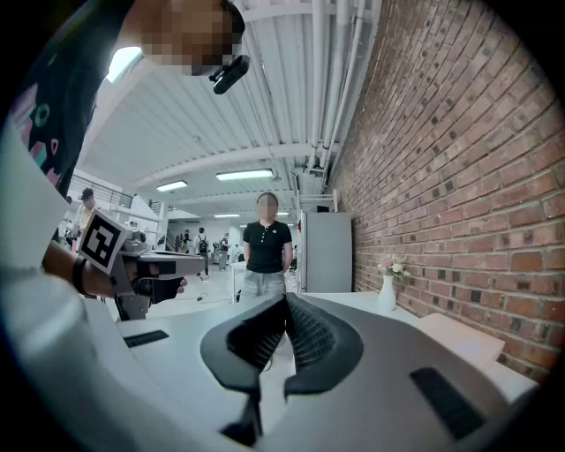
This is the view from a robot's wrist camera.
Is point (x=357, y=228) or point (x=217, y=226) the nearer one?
point (x=357, y=228)

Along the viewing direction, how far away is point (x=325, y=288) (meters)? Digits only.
1.34

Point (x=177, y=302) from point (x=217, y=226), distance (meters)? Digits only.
2.63

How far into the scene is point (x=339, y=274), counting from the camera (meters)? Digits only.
1.35

